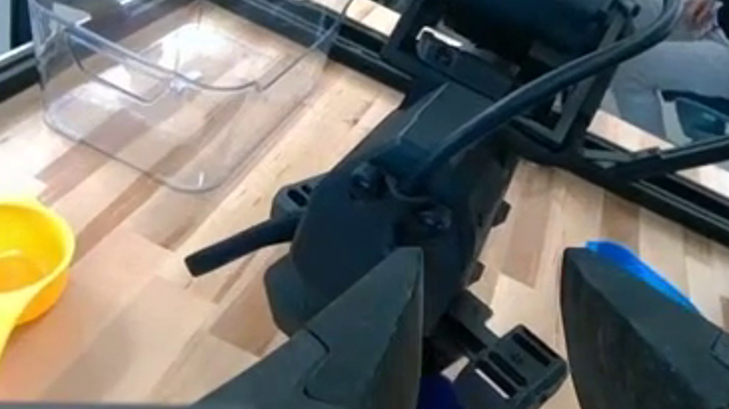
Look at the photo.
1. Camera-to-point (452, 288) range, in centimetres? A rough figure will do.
21
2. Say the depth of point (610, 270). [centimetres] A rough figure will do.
9
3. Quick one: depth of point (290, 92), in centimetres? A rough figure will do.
62
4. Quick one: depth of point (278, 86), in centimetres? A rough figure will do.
60
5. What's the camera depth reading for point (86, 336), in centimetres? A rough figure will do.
40
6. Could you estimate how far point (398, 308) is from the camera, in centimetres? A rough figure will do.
8
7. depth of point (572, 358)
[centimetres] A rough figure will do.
10
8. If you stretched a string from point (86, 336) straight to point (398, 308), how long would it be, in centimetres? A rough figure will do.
37
